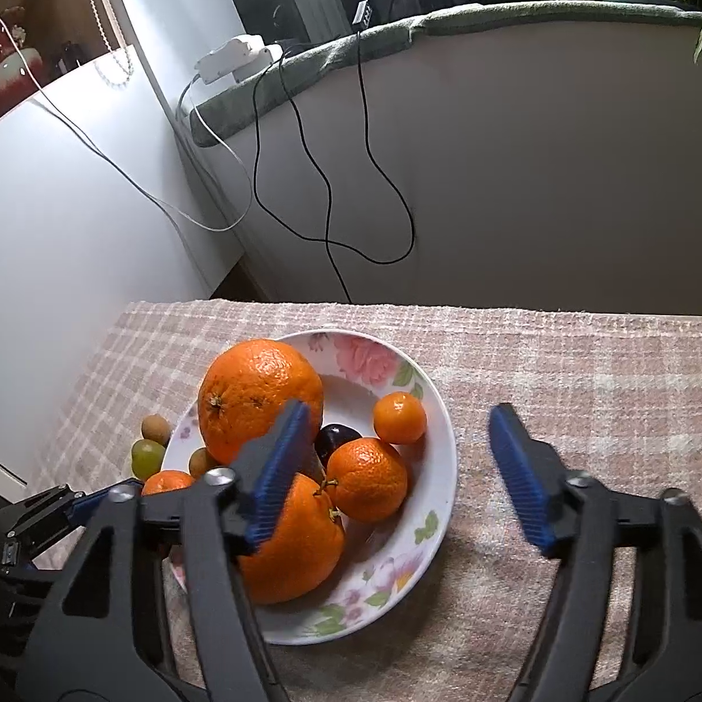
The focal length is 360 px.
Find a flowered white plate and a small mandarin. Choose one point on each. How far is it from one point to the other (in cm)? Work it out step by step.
Flowered white plate: pixel (440, 471), depth ~ 14.0 cm
Small mandarin: pixel (399, 417), depth ~ 14.5 cm
Difference in the image plane ~ 2.9 cm
Depth difference = 14.5 - 14.0 = 0.5 cm
Straight-line distance = sqrt(difference in the image plane**2 + depth difference**2) = sqrt(2.9**2 + 0.5**2) = 2.9 cm
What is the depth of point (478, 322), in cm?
23.2
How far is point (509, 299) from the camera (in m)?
0.594
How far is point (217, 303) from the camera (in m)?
0.346
